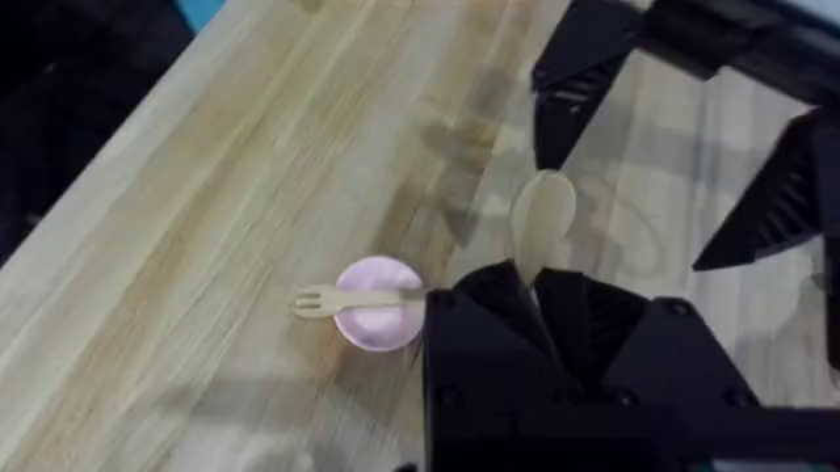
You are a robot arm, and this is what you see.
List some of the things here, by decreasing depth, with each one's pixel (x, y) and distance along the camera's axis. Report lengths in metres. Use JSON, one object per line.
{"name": "pink bowl", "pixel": [369, 328], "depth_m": 0.389}
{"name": "wooden fork", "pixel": [319, 300], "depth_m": 0.377}

